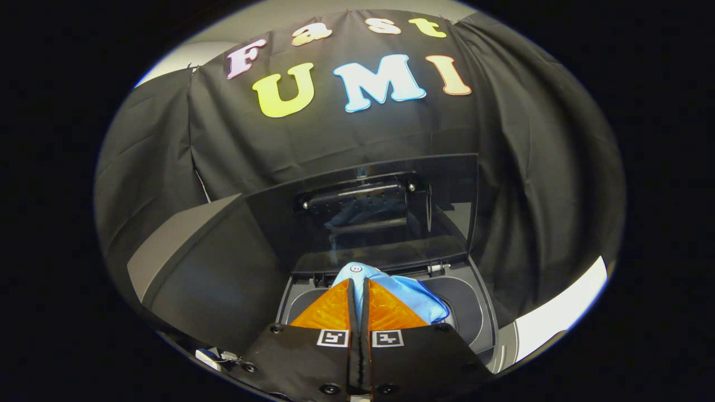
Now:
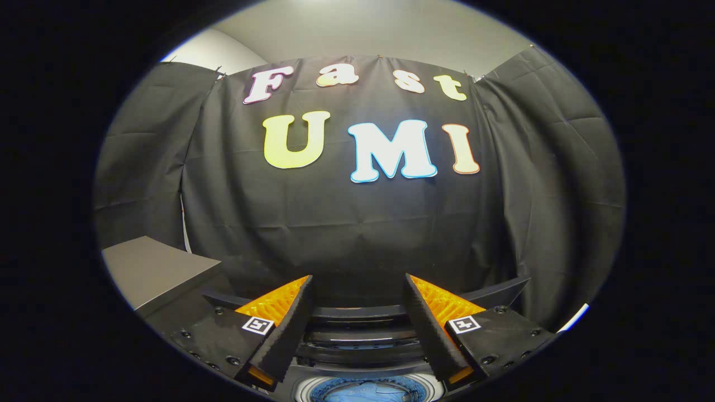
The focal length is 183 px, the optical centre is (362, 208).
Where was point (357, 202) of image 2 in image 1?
[356, 129]
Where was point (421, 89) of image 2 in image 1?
[397, 31]
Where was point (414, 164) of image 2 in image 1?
[403, 89]
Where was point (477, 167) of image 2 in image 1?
[468, 89]
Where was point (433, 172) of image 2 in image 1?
[423, 93]
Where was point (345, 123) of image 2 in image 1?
[329, 67]
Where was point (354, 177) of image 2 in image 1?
[348, 108]
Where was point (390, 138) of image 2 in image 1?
[374, 72]
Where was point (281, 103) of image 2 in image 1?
[264, 67]
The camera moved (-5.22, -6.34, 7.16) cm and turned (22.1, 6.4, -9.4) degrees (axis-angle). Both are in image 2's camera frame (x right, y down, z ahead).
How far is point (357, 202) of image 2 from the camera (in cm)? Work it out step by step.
Same point in image 1: (356, 129)
Lens distortion: too large to triangulate
Estimated depth ≈ 71.0 cm
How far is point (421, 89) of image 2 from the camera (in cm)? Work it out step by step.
Same point in image 1: (397, 31)
Lens distortion: too large to triangulate
Estimated depth ≈ 74.5 cm
